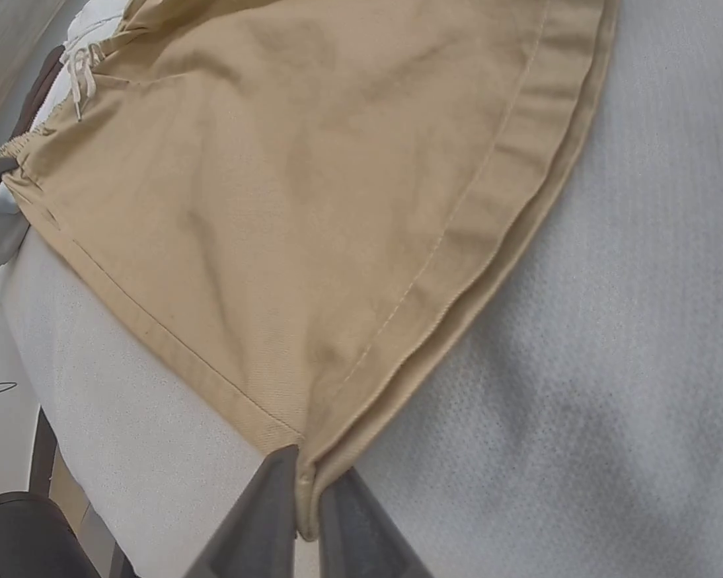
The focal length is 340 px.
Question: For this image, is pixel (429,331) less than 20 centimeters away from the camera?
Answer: yes

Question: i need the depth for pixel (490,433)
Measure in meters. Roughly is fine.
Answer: 0.09 meters

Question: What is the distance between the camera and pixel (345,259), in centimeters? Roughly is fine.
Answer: 11 centimeters

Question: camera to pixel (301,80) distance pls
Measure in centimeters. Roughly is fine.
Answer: 14 centimeters

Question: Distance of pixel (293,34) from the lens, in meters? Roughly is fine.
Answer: 0.14 meters

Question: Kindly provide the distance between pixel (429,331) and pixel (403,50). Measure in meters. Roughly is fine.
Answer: 0.11 meters

